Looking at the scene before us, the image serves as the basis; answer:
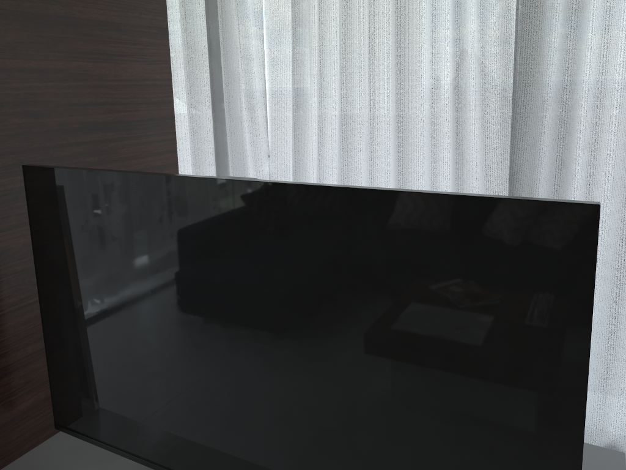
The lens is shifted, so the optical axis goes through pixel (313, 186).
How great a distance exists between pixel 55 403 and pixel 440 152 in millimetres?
1592

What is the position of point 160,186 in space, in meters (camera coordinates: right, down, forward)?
(-0.31, 0.00, 1.10)

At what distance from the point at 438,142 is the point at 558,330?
1.47m

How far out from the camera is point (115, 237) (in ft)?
3.90

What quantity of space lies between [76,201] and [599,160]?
1694 mm

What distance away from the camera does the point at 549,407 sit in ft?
2.64

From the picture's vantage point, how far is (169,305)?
1.15 metres

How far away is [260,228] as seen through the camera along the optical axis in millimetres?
999

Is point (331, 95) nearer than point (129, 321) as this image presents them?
No

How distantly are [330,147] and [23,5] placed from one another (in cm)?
138

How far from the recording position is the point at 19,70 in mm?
1377

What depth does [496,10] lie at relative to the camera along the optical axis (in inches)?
79.5

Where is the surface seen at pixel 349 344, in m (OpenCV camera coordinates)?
(0.06, 0.28, 0.95)

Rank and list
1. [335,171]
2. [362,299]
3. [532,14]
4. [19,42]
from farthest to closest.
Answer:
[335,171]
[532,14]
[19,42]
[362,299]

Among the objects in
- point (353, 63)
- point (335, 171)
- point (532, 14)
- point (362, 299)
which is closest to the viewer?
point (362, 299)

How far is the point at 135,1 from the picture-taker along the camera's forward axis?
1.70 m

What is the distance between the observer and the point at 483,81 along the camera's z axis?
204 centimetres

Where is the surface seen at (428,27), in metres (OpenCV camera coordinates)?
(0.46, -0.63, 2.14)

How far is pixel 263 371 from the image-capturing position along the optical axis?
1055 millimetres

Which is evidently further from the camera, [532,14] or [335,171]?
[335,171]

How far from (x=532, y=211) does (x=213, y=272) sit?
0.61 meters

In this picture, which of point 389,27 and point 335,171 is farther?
point 335,171

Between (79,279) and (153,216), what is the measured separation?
31 centimetres
